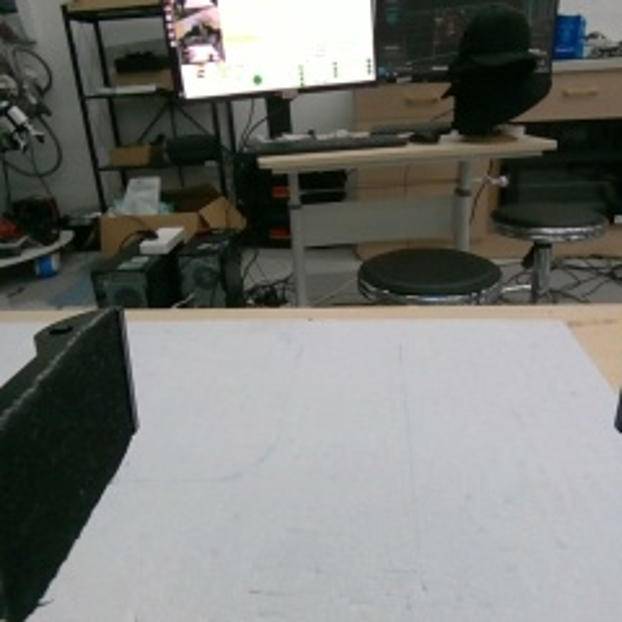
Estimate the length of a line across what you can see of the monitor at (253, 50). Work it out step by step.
Real size ≈ 60.8 cm
Edges: (169, 50), (374, 50)
Apparent size = 374 - 169 = 205 px
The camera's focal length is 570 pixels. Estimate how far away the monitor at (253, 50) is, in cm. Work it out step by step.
Depth = focal length × real size / apparent size = 570 × 60.8 / 205 = 169.1 cm
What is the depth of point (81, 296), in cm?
248.5
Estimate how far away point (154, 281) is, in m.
1.678
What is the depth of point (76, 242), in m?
3.174
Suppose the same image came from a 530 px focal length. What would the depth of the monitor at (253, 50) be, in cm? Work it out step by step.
Depth = focal length × real size / apparent size = 530 × 60.8 / 205 = 157.2 cm
